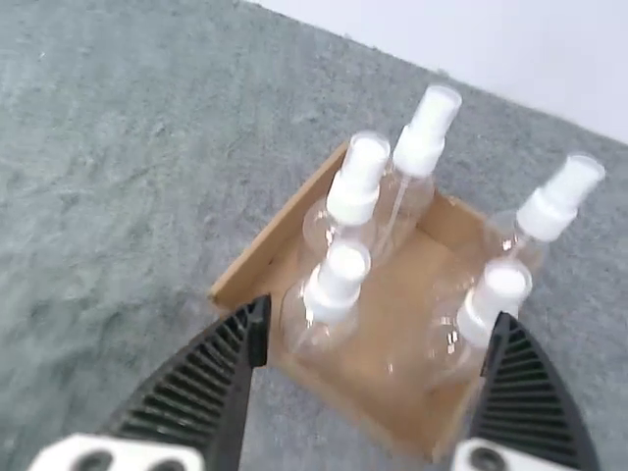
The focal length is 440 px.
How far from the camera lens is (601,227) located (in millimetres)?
412

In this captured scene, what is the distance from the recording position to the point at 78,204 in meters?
0.360

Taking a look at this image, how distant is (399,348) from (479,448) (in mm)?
277

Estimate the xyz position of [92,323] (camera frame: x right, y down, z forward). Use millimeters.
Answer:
(-161, 61, 311)

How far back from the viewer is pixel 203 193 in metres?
0.383

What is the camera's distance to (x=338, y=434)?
29.5 centimetres

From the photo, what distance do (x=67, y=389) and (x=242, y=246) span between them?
155mm

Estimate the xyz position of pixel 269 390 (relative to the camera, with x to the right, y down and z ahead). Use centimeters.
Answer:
(-3.7, 10.7, 30.9)

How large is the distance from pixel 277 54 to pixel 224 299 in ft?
1.032

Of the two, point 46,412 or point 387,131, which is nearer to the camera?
point 46,412

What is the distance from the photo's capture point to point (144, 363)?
30.2 centimetres

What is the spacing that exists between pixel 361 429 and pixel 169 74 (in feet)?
1.260

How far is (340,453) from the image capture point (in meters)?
0.288

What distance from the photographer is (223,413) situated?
85mm

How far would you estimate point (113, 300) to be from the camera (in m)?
0.320

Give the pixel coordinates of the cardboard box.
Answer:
[263,237]

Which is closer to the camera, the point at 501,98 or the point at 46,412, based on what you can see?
the point at 46,412

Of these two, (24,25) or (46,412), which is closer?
(46,412)
